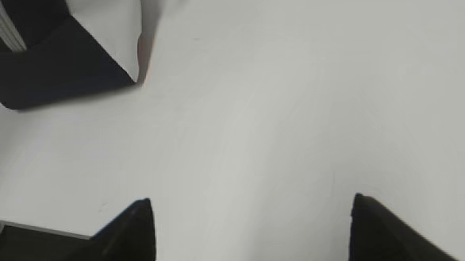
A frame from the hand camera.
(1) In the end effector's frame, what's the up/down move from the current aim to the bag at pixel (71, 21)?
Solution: up by 2.9 centimeters
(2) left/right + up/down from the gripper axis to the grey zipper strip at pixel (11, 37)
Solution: left by 18.7 centimeters, up by 2.2 centimeters
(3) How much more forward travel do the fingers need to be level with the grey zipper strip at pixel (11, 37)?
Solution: 22.4 centimeters
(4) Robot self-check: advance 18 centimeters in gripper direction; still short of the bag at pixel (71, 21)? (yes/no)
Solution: yes
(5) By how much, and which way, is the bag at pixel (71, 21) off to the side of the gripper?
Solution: left by 15.1 centimeters
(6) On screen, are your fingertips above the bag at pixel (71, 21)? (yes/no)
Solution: no
